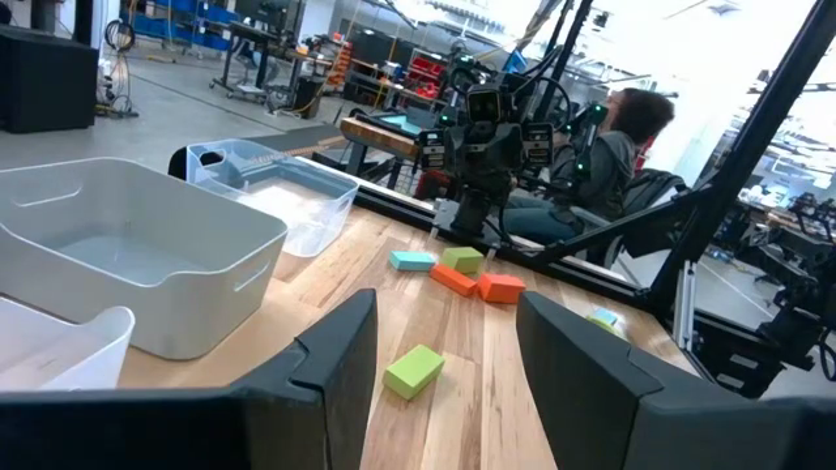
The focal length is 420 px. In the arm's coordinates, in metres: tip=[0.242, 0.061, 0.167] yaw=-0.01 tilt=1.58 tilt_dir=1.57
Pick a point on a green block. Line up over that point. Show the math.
Green block: at (414, 370)
Where the gripper would land: below the image
Error right in the image ≈ 0.036 m
Error up in the image ≈ 0.203 m
Image right, in the arm's axes = (cos(yaw), sin(yaw)) = (cos(-0.01), sin(-0.01)) = (1.000, -0.010)
Image up, in the arm's axes = (-sin(yaw), cos(yaw)) = (0.010, 1.000)
Move = error right · image right + error up · image up = 0.036 · (1.000, -0.010) + 0.203 · (0.010, 1.000) = (0.038, 0.203) m
Target = tip + move = (0.242, 0.061) + (0.038, 0.203) = (0.280, 0.264) m
Length of the move = √(0.038² + 0.203²) = 0.207 m
Lined up before moving (within 0.02 m)? 0.207 ≥ 0.02, so no
